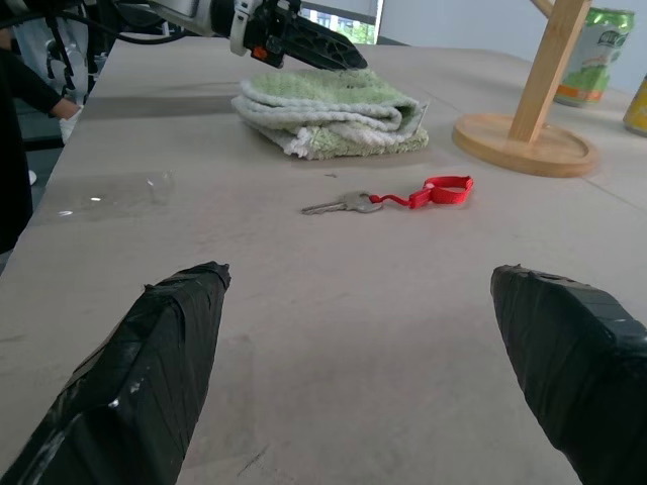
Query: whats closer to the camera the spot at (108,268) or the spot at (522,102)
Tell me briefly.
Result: Should be the spot at (108,268).
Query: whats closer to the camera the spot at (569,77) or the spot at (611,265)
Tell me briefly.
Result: Should be the spot at (611,265).
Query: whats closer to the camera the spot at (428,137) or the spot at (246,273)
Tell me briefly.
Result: Should be the spot at (246,273).
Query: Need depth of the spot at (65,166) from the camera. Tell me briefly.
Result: Depth: 26.8 centimeters.
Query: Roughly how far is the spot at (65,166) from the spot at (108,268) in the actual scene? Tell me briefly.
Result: Around 12.6 centimeters.
